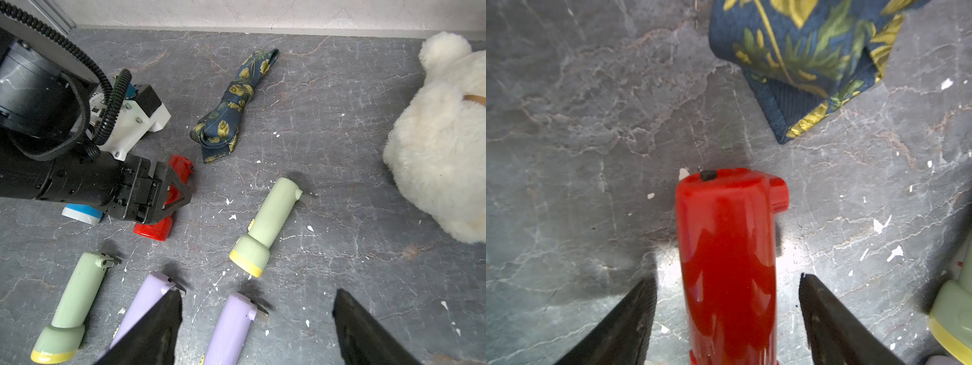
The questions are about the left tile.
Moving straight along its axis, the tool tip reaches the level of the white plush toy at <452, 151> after 11 cm.
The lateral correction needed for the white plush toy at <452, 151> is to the right.
